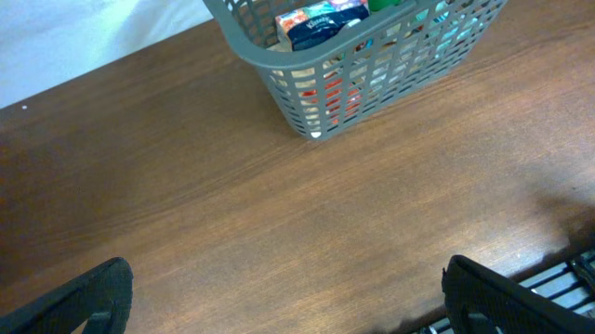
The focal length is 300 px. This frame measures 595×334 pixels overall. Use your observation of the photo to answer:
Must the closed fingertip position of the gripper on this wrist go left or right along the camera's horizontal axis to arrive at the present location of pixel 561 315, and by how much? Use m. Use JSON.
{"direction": "right", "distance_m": 0.053}

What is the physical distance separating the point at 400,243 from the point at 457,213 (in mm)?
104

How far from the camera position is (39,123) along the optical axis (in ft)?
2.159

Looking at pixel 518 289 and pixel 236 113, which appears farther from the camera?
pixel 236 113

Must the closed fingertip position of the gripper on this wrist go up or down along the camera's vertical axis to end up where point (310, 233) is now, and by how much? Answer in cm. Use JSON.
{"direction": "down", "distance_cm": 7.5}

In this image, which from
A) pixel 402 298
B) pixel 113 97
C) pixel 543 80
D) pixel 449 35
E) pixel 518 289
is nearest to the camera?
pixel 518 289

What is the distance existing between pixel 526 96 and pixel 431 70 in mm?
194

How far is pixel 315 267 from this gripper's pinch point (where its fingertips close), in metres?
0.400

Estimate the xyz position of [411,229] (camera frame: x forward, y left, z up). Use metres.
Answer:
(0.477, -0.178, -0.099)

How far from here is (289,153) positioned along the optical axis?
552 mm

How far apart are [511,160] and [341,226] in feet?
0.992

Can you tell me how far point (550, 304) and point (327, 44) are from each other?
26.5 centimetres

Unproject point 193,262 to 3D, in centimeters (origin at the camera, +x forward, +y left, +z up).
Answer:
(50.2, 17.5, -15.8)

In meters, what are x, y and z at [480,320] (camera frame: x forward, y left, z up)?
(0.082, -0.050, -0.042)

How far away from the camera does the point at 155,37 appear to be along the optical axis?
69.2 centimetres

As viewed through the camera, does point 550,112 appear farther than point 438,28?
Yes

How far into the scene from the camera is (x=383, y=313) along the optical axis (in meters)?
0.439

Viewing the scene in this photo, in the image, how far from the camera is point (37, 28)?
1.916ft

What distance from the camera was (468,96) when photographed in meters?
0.547

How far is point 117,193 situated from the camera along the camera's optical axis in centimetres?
56.9

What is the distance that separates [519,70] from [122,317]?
0.692 meters

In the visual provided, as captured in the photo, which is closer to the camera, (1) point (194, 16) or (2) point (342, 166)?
(2) point (342, 166)

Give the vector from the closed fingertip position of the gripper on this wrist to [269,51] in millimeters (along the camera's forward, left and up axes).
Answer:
(188, 27, 143)

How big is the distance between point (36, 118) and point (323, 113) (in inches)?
26.08

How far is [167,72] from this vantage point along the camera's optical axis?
662mm

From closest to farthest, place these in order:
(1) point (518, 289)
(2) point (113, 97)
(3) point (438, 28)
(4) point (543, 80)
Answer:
1. (1) point (518, 289)
2. (3) point (438, 28)
3. (4) point (543, 80)
4. (2) point (113, 97)

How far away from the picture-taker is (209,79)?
640 mm
